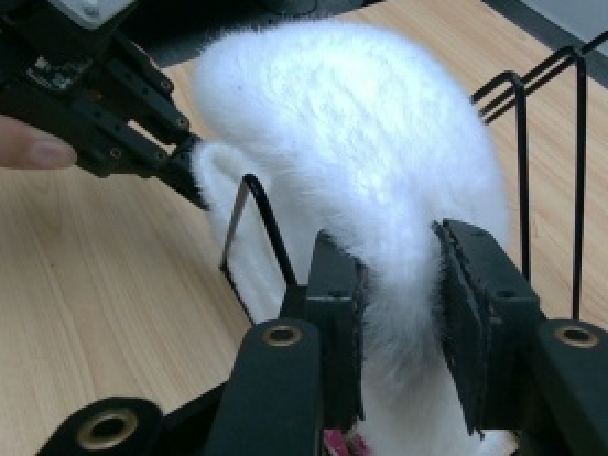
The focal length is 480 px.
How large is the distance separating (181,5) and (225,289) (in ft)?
4.454

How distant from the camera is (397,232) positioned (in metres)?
0.095

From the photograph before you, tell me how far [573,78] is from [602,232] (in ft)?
0.612

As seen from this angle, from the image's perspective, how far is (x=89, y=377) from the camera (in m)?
0.283

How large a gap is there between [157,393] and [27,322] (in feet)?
0.314

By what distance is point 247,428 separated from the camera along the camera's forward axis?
5.2 centimetres

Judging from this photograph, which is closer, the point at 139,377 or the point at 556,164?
the point at 139,377

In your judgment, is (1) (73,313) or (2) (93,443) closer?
(2) (93,443)

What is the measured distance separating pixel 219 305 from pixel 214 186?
8.9 cm

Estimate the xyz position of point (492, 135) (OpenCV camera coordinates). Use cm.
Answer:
(15.9, -7.8, 38.7)

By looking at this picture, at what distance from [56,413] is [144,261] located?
0.330ft

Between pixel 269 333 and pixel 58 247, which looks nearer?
pixel 269 333

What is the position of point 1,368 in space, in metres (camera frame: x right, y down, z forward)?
(-0.170, 0.080, 0.289)

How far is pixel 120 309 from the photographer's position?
1.011 feet

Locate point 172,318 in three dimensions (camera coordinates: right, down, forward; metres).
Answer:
(-0.079, 0.055, 0.303)

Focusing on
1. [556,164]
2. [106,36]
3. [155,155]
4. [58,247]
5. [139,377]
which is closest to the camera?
[106,36]

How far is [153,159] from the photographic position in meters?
0.247

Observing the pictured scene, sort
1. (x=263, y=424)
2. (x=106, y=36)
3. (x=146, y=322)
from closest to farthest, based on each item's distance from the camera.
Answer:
(x=263, y=424) < (x=106, y=36) < (x=146, y=322)

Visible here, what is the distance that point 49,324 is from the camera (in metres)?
0.304

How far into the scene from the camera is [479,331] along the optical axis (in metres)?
0.074

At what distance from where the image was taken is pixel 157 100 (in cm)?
25.7

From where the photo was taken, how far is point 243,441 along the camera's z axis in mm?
50

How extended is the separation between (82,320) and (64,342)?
0.015m
